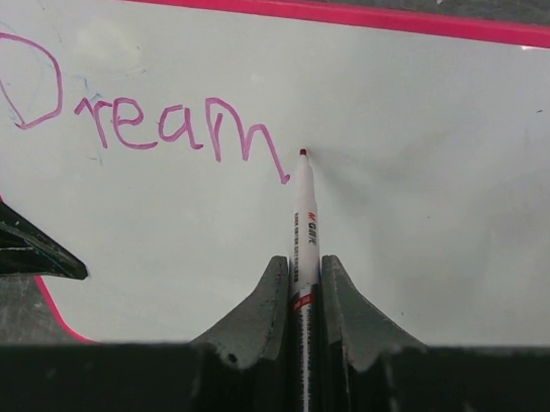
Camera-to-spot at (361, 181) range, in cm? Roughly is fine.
approximately 19 cm
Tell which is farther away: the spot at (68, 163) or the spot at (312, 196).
the spot at (68, 163)
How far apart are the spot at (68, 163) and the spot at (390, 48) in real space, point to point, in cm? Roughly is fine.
approximately 18 cm
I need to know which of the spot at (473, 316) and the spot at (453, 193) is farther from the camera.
the spot at (473, 316)
